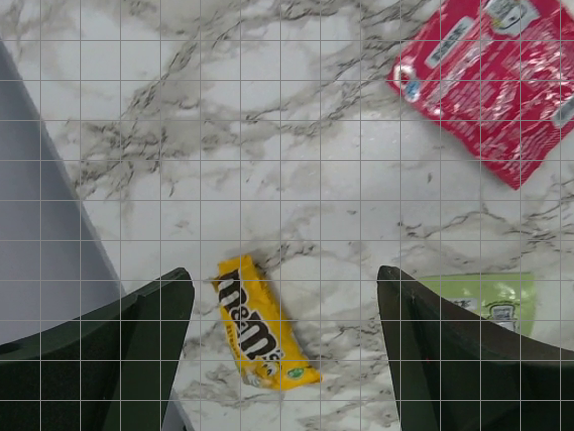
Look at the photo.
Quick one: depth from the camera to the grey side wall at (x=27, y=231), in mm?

Approximately 333mm.

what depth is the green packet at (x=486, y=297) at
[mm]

Depth: 249mm.

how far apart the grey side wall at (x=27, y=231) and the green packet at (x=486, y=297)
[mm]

It comes to 356mm.

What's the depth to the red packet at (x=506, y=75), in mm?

That's 215mm.

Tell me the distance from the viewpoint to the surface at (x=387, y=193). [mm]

Maybe 262mm.

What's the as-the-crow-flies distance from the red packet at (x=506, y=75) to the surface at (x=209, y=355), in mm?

Roughly 303mm in a straight line.

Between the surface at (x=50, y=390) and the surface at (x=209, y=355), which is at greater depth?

The surface at (x=209, y=355) is the more distant one.

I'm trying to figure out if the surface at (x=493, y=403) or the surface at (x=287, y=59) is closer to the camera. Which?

Pretty sure it's the surface at (x=493, y=403).

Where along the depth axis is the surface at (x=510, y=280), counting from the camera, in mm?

Depth: 245mm.

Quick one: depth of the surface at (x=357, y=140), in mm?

I'd estimate 261mm.

